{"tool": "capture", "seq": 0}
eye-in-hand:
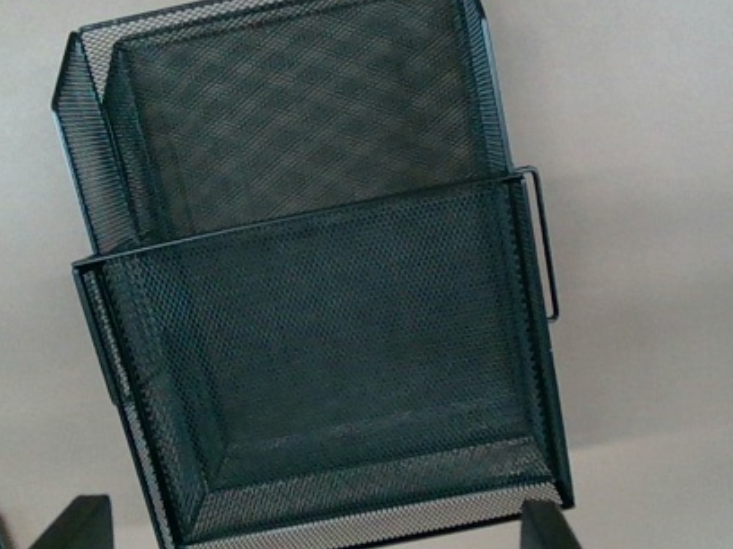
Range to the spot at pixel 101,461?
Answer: 56.6 cm
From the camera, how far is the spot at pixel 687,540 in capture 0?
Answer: 57.9 cm
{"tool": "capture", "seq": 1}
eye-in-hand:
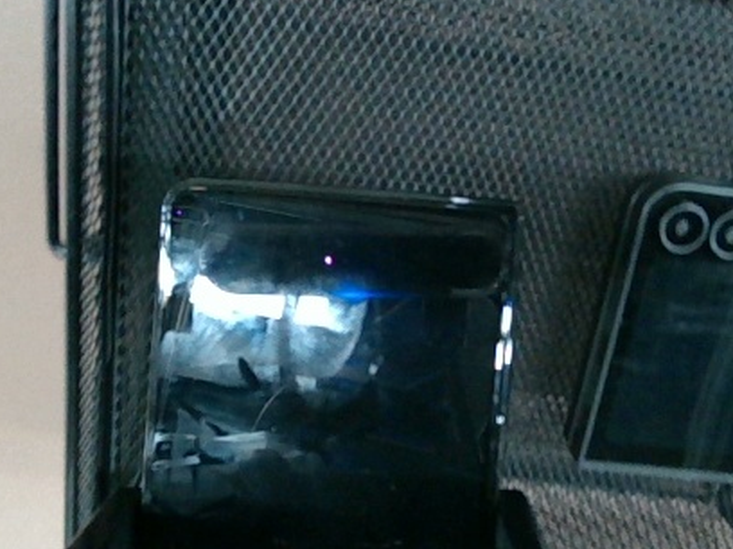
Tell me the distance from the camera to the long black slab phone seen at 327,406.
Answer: 14.0 cm
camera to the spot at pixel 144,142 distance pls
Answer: 18.3 cm
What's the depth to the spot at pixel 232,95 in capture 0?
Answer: 50.2 cm
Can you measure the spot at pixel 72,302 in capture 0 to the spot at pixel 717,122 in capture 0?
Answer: 50.4 cm
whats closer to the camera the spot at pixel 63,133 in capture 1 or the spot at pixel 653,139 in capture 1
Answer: The spot at pixel 63,133 in capture 1
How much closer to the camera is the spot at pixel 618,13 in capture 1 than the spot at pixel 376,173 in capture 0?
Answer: 23.0 cm
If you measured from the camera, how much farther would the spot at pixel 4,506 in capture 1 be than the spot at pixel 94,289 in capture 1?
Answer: 18.9 cm
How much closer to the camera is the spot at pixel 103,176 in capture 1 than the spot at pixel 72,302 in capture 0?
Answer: 36.9 cm
